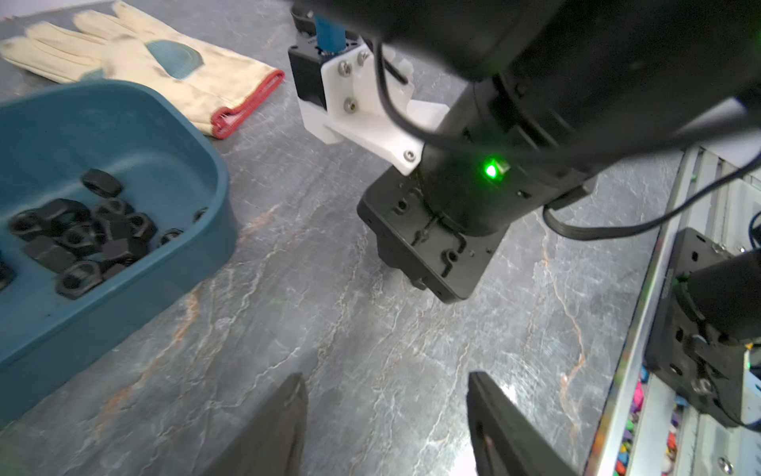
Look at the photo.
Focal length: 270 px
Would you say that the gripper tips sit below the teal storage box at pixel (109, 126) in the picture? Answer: Yes.
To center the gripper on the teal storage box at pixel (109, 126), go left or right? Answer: From what I can see, left.
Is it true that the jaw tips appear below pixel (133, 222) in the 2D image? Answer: Yes.
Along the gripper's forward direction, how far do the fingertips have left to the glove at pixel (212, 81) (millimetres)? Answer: Looks like 279 millimetres.
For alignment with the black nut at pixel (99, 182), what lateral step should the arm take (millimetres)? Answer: 222 millimetres to the left, more or less.
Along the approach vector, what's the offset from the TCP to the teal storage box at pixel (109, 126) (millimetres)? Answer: 160 millimetres from the fingertips.
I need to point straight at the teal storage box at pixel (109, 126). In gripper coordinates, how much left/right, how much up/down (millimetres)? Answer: It's 215 millimetres to the left and 64 millimetres up in the gripper's frame.
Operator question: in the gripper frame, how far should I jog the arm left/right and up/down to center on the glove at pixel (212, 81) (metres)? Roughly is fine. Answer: The alignment correction needed for the glove at pixel (212, 81) in gripper coordinates is 0.19 metres to the left and 0.10 metres up.
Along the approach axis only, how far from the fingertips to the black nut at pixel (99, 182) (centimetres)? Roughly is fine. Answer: 14 centimetres along the approach axis.
